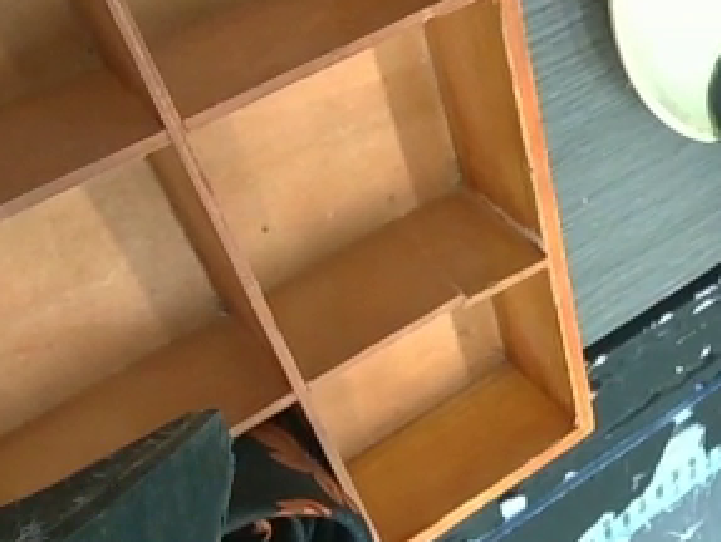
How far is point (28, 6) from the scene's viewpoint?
238 millimetres

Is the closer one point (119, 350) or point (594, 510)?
point (119, 350)

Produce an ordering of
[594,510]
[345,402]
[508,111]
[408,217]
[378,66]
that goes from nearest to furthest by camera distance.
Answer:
[508,111] → [378,66] → [408,217] → [345,402] → [594,510]

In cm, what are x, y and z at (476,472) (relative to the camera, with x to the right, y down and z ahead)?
(4.0, 7.0, 33.5)

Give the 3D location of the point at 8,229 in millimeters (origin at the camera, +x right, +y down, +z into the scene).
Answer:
(-85, -10, 258)

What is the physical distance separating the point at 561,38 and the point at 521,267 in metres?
0.081

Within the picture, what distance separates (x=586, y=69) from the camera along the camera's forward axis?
0.325 m

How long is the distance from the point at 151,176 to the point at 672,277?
0.227 meters

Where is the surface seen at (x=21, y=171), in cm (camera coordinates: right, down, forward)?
(-6.9, -2.0, 21.8)

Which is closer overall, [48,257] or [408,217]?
[48,257]

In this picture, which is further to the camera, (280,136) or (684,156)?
(684,156)

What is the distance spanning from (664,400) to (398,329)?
0.687ft

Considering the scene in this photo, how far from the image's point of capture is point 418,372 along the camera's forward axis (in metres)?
0.348

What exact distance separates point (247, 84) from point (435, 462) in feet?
0.551

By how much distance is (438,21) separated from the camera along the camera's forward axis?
27.4 cm

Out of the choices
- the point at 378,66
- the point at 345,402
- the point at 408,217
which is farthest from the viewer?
the point at 345,402

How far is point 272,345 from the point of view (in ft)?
0.842

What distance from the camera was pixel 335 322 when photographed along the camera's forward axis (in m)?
0.283

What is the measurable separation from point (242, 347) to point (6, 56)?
3.75 inches

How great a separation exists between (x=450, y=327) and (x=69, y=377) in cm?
12.7

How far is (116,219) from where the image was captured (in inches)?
10.66

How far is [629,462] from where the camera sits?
444 millimetres

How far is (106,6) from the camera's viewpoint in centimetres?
20.2
